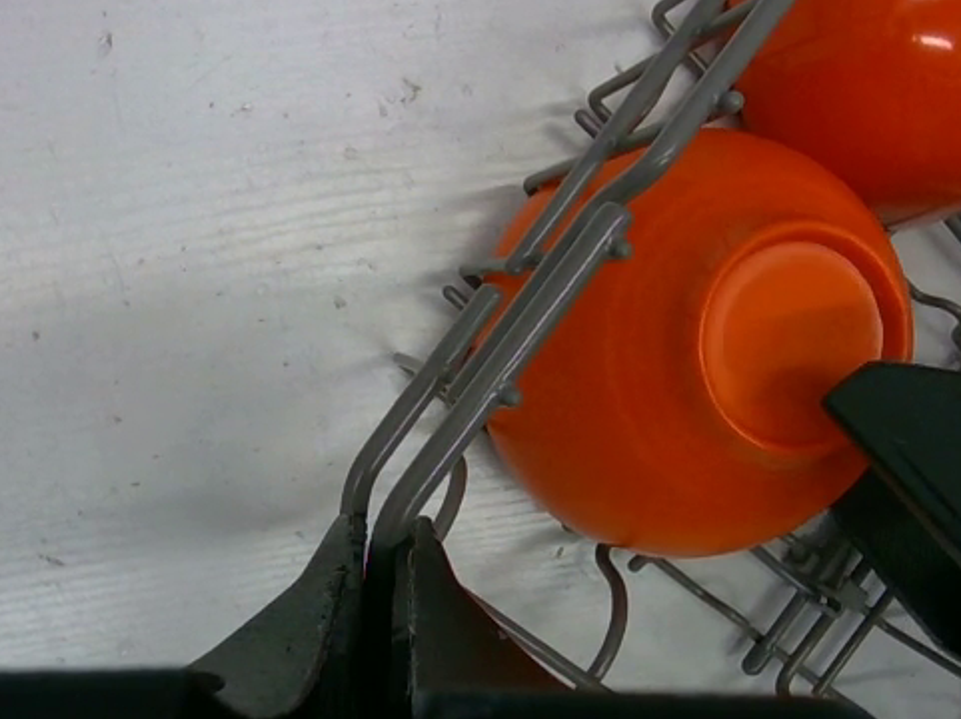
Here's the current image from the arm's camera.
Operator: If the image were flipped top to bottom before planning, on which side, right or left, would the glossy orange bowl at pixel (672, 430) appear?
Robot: right
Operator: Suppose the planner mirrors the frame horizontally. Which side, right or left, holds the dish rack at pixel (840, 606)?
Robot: left
